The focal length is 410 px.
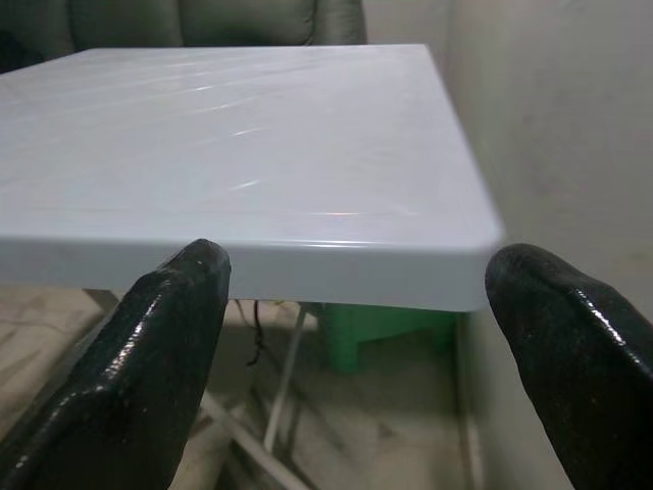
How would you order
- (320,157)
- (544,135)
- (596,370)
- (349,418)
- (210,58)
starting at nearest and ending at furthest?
(596,370), (320,157), (544,135), (210,58), (349,418)

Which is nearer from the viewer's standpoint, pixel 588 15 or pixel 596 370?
pixel 596 370

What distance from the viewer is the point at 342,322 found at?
0.94 m

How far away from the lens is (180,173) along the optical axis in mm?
311

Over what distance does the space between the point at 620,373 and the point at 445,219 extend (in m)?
0.18

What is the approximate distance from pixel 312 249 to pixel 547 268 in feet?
0.51

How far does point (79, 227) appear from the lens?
249 mm

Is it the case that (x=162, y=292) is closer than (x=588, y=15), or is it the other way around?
(x=162, y=292)

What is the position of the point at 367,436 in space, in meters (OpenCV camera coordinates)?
(0.089, 0.415, 0.883)

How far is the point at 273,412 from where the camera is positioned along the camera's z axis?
3.009 ft

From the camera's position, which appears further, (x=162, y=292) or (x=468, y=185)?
(x=468, y=185)

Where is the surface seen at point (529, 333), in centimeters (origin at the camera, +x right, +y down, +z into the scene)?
(4.0, 1.8, 8.2)

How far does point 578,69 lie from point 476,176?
0.24m

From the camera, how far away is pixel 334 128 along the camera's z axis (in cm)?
39.2

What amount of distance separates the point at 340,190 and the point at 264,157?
0.284 feet

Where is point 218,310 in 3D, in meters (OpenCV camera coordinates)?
(-0.024, 0.015, 0.092)

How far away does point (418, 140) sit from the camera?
354 mm

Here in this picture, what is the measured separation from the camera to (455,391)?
0.97 meters

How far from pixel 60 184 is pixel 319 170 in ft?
0.62

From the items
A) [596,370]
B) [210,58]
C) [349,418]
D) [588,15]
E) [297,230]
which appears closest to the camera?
[596,370]

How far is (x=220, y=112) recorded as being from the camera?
44.6 centimetres

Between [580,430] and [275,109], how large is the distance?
425 millimetres

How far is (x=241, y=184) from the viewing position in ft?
0.95
